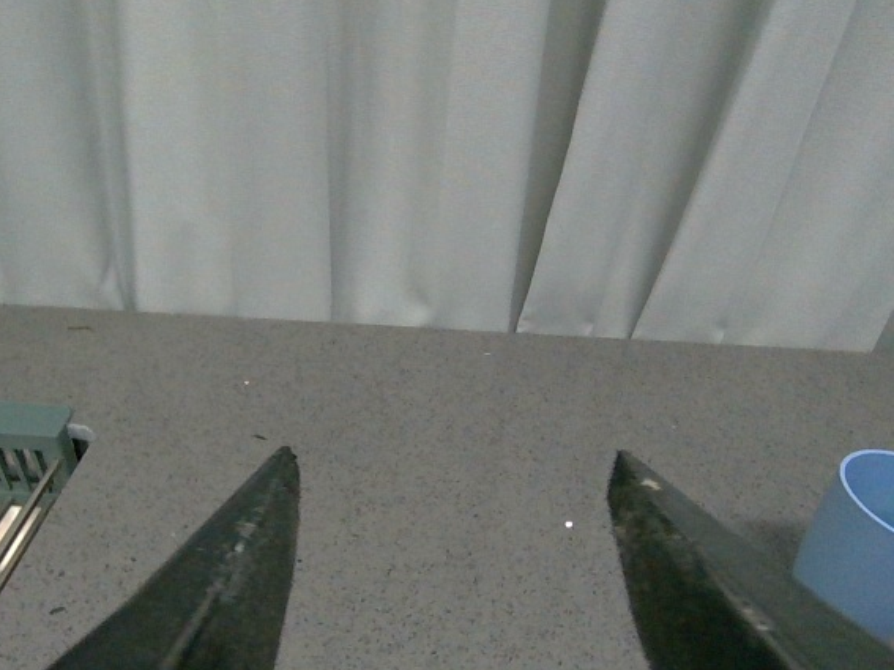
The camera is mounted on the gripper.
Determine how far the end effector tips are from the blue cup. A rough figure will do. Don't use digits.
Thirty-seven centimetres
